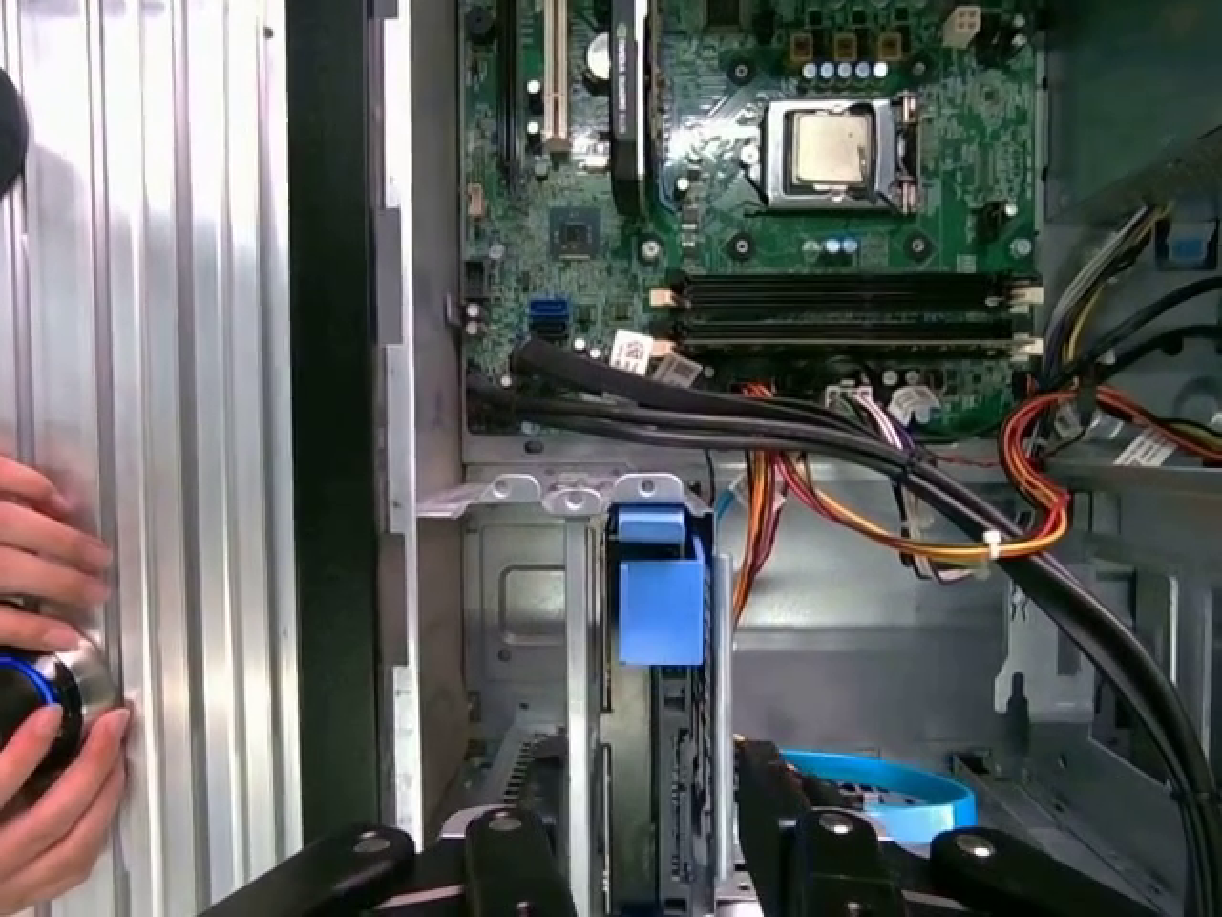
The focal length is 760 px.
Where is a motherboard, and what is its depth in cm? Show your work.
Location: (728, 191)
Opposite edges: (464, 218), (1037, 218)
Size in pixels = 1037 - 464 = 573 px
Actual size ≈ 24.6 cm
Depth = focal length × actual size / size in pixels = 760 × 24.6 / 573 = 32.6 cm
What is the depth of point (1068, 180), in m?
0.311
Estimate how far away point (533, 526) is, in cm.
34.3
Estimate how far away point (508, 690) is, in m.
0.344
